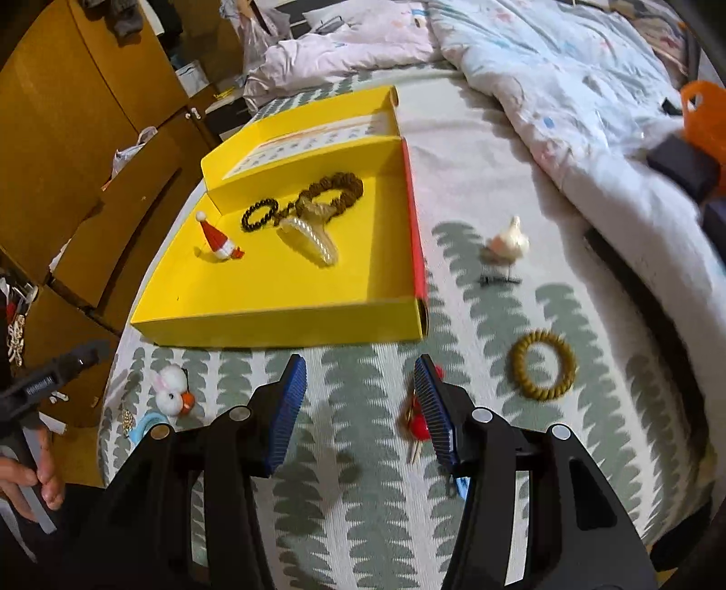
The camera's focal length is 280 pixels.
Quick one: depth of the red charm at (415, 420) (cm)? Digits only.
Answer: 18.0
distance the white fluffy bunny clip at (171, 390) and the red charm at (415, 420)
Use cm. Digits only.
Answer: 23.8
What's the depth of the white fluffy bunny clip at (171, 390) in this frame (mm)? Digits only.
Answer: 230
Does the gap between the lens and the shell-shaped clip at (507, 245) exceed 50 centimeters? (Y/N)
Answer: N
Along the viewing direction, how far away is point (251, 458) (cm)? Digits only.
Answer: 6.3
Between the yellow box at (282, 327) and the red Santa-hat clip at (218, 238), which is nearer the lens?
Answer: yellow box
